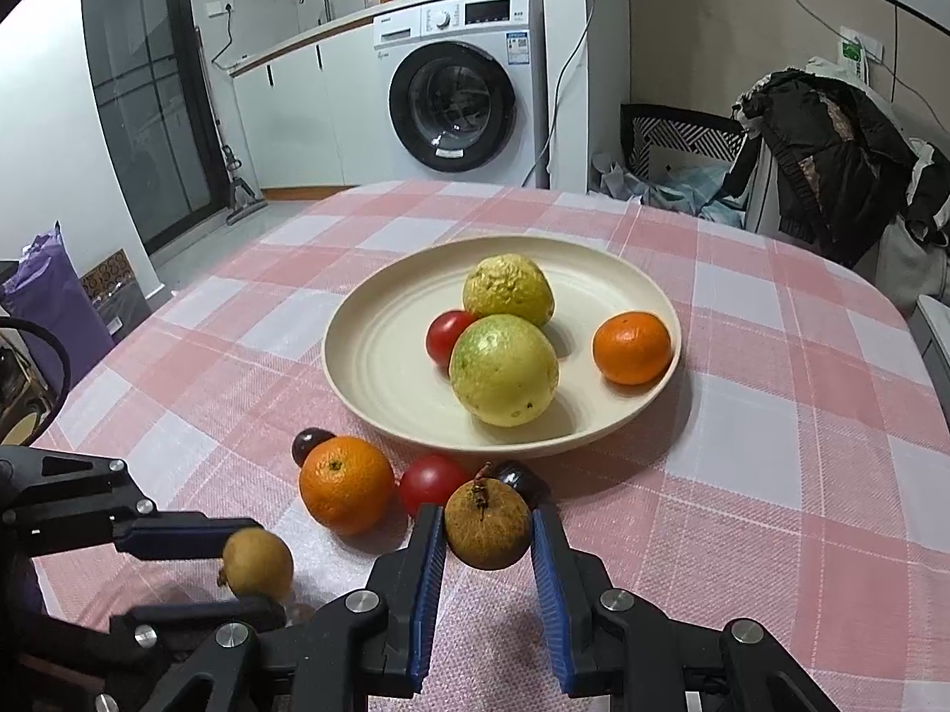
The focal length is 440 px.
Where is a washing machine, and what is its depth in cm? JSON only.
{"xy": [464, 85], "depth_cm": 125.4}
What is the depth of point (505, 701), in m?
0.122
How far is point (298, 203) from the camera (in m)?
2.148
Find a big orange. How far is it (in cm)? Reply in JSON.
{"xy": [346, 481], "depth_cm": 15.4}
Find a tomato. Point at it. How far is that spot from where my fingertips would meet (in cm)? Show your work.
Where the fingertips would meet: pixel (489, 535), depth ~ 12.9 cm
Tomato: pixel (432, 478), depth ~ 15.9 cm
Forward = object depth - fingertip depth = 15.9 - 12.9 = 3.0 cm
Right of the fingertips ~ -2.1 cm
Down from the fingertips ~ -1.3 cm
Straight-line distance = sqrt(forward**2 + right**2 + down**2) = sqrt(3.0**2 + (-2.1)**2 + (-1.3)**2) = 3.9 cm
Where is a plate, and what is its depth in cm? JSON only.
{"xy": [381, 369], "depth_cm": 24.0}
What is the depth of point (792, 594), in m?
0.132
